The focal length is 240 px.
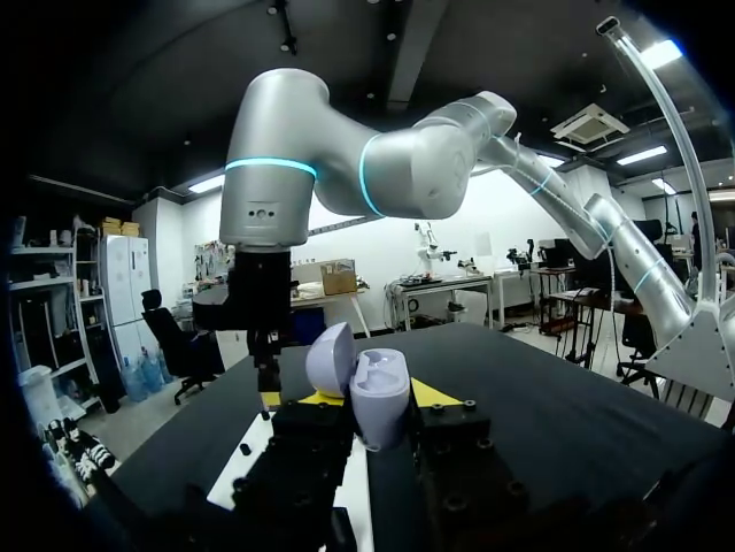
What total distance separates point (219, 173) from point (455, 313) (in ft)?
11.892

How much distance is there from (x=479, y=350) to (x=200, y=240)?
3915 mm

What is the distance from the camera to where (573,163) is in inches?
115.50

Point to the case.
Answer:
(377, 399)

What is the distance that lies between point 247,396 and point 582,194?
506.9cm

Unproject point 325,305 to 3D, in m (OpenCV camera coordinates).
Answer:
(-0.746, 0.200, 3.021)

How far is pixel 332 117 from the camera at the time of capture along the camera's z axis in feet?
0.635

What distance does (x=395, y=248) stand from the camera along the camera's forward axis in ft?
10.169

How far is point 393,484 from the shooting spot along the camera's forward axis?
0.557 feet

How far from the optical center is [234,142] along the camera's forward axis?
168 mm

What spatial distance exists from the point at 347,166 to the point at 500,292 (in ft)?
10.020

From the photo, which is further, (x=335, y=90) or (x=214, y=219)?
(x=214, y=219)

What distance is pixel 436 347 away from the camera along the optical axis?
20.95 inches

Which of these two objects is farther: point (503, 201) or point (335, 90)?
point (503, 201)

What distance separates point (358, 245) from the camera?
120.67 inches

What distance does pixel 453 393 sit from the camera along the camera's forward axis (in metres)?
0.323

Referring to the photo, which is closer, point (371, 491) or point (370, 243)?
point (371, 491)

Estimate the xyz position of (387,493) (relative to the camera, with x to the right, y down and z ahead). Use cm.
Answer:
(0.3, 18.0, 15.8)
